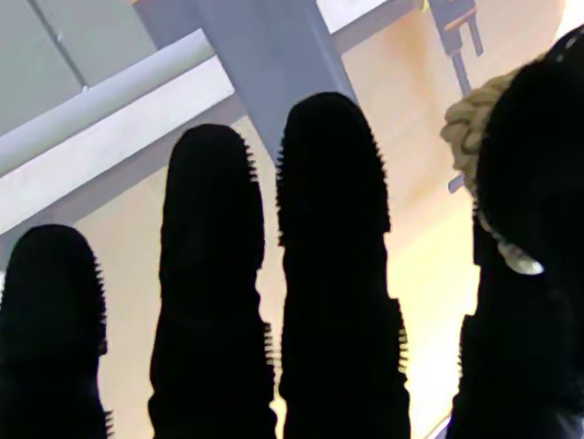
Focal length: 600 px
When the spot at pixel 426,160 and the spot at pixel 537,189 are compared by distance to the camera, the closer is the spot at pixel 537,189.
In this image, the depth of the spot at pixel 99,66 is roughly 0.360 m.
The nearer to the camera, of the spot at pixel 265,118 and the spot at pixel 469,77, is the spot at pixel 265,118.
From the lens, the spot at pixel 108,44 is about 0.361 m away.
From the spot at pixel 99,66 to the spot at pixel 426,160 it is 0.271 m.
The spot at pixel 66,295 is at a depth of 0.122 m.
